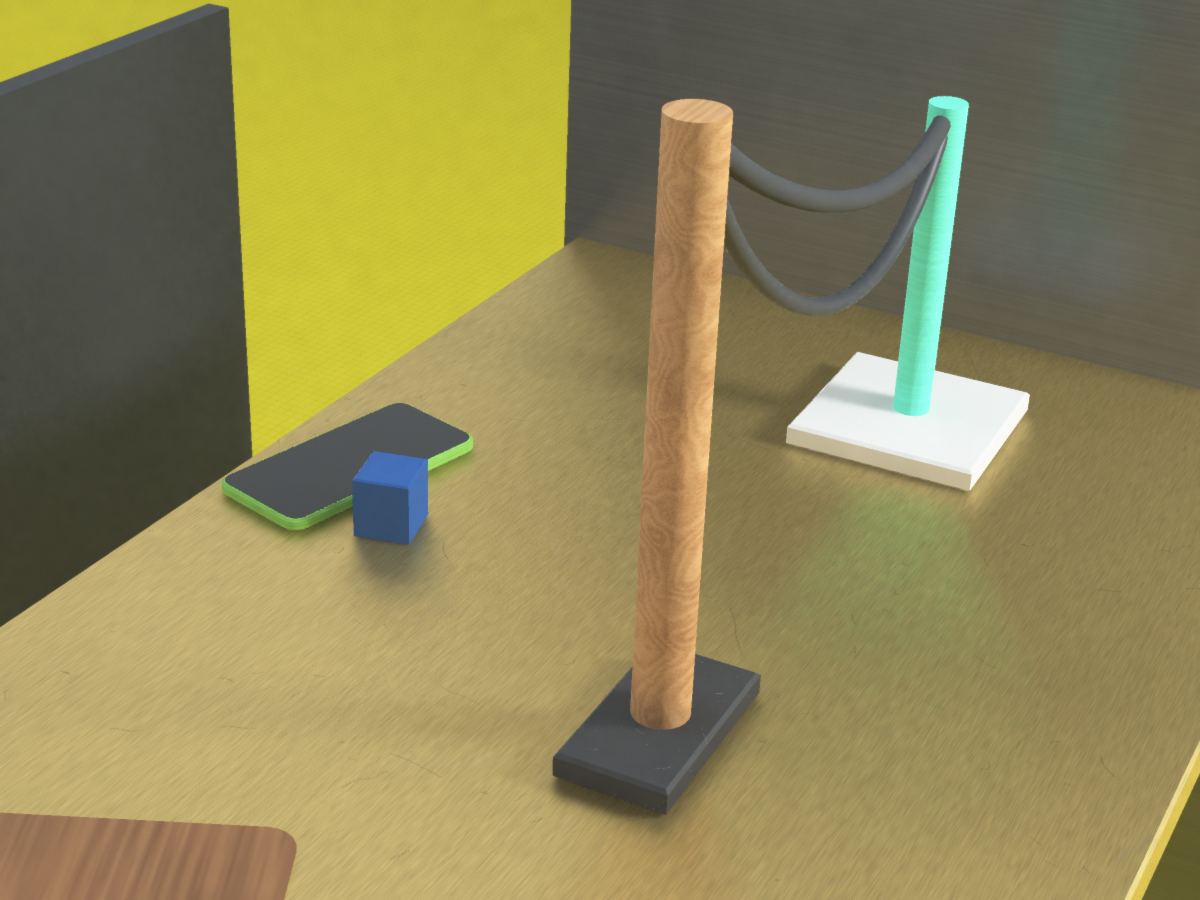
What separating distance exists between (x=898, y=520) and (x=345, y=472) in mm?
327

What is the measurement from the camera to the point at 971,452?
48.61 inches

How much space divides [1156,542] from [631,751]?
0.387 m

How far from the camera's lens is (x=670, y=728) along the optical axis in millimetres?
978

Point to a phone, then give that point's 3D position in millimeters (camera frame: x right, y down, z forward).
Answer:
[334,459], at (-159, 6, 1212)

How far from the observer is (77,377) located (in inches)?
62.74

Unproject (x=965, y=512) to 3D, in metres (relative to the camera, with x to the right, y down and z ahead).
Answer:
(0.216, 0.037, 1.200)

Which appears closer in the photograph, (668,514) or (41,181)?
(668,514)

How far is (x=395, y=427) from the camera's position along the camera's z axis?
1.251 meters

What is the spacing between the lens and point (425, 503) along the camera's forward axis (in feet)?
3.823

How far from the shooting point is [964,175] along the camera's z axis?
54.06 inches

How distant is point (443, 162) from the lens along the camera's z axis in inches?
135.73

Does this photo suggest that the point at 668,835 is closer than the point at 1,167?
Yes

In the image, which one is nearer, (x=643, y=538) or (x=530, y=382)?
(x=643, y=538)

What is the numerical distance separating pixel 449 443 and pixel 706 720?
0.318 meters

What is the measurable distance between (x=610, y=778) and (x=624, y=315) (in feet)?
1.767

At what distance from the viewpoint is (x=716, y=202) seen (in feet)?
2.791

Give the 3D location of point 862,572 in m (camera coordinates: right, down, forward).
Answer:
(0.147, 0.069, 1.137)
